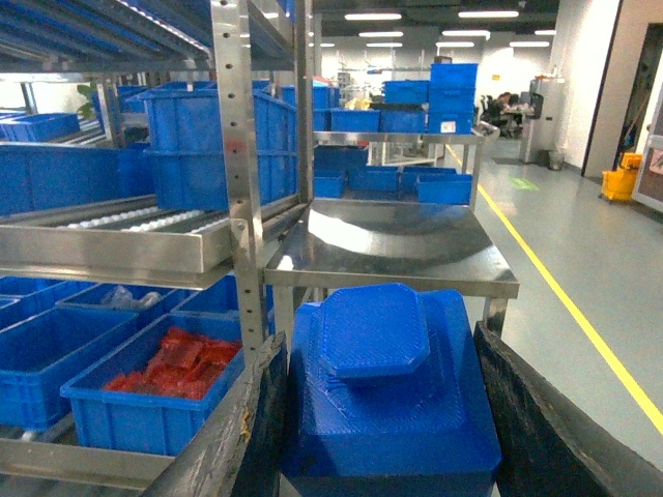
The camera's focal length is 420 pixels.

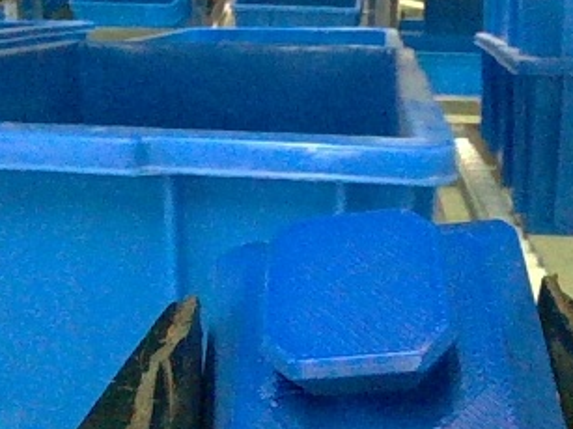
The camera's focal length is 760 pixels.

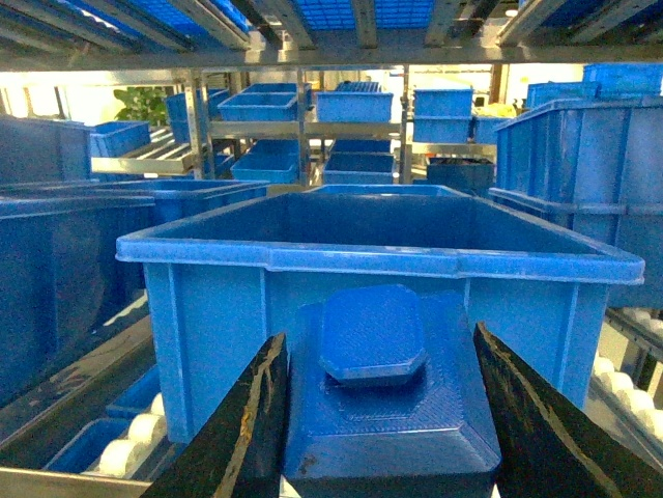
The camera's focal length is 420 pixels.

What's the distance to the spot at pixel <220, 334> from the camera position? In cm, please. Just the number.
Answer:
30
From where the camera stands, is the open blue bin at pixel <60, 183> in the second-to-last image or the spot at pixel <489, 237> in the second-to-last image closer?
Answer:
spot at pixel <489, 237> in the second-to-last image
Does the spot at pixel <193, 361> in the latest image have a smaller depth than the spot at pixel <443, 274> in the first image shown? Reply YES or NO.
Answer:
YES
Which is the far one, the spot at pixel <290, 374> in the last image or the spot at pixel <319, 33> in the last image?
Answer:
spot at pixel <319, 33> in the last image
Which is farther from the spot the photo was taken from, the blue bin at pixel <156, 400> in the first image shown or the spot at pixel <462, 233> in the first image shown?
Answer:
spot at pixel <462, 233> in the first image shown
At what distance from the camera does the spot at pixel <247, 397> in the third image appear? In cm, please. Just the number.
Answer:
7
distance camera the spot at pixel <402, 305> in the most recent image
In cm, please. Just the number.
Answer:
8
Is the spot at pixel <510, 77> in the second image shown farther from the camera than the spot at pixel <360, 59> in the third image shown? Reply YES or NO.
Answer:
NO
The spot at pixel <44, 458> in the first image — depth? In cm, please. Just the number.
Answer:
98
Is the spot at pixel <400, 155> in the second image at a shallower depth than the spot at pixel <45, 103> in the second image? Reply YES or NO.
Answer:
YES
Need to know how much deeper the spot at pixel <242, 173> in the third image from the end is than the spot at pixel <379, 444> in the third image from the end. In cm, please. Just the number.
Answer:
73
